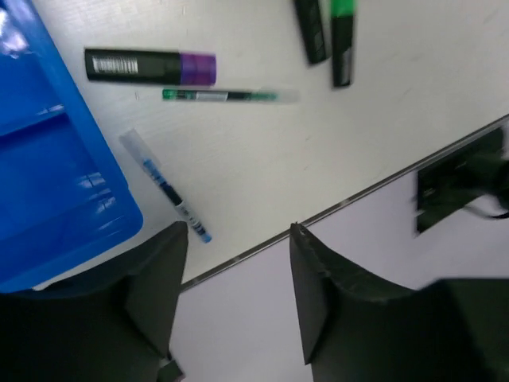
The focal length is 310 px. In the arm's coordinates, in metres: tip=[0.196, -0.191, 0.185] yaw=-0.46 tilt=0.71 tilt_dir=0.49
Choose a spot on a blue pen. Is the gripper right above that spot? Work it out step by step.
Blue pen: at (131, 141)
Going straight down, the gripper lands at: (162, 159)
Error right in the image ≈ -0.025 m
Error up in the image ≈ 0.020 m
Image right, in the arm's axes = (cos(yaw), sin(yaw)) = (cos(-0.46), sin(-0.46)) = (0.896, -0.444)
Image up, in the arm's axes = (-sin(yaw), cos(yaw)) = (0.444, 0.896)
Move = error right × image right + error up × image up = -0.025 × (0.896, -0.444) + 0.020 × (0.444, 0.896) = (-0.014, 0.029) m
Target = tip + move = (0.196, -0.191) + (-0.014, 0.029) = (0.182, -0.162) m
Distance to move = √((-0.014)² + 0.029²) = 0.032 m
Lined up (within 0.02 m)? 0.032 ≥ 0.02, so no
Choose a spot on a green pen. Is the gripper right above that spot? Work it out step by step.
Green pen: at (339, 61)
Going straight down, the gripper lands at: (162, 159)
Error right in the image ≈ 0.191 m
Error up in the image ≈ 0.091 m
Image right, in the arm's axes = (cos(yaw), sin(yaw)) = (cos(-0.46), sin(-0.46)) = (0.896, -0.444)
Image up, in the arm's axes = (-sin(yaw), cos(yaw)) = (0.444, 0.896)
Move = error right × image right + error up × image up = 0.191 × (0.896, -0.444) + 0.091 × (0.444, 0.896) = (0.212, -0.003) m
Target = tip + move = (0.196, -0.191) + (0.212, -0.003) = (0.408, -0.194) m
Distance to move = √(0.212² + (-0.003)²) = 0.212 m
Lined up (within 0.02 m)? 0.212 ≥ 0.02, so no
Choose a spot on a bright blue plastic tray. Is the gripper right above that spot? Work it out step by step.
Bright blue plastic tray: at (67, 206)
Going straight down, the gripper lands at: (162, 159)
Error right in the image ≈ -0.086 m
Error up in the image ≈ -0.032 m
Image right, in the arm's axes = (cos(yaw), sin(yaw)) = (cos(-0.46), sin(-0.46)) = (0.896, -0.444)
Image up, in the arm's axes = (-sin(yaw), cos(yaw)) = (0.444, 0.896)
Move = error right × image right + error up × image up = -0.086 × (0.896, -0.444) + (-0.032) × (0.444, 0.896) = (-0.091, 0.010) m
Target = tip + move = (0.196, -0.191) + (-0.091, 0.010) = (0.105, -0.181) m
Distance to move = √((-0.091)² + 0.010²) = 0.092 m
Lined up (within 0.02 m)? 0.092 ≥ 0.02, so no
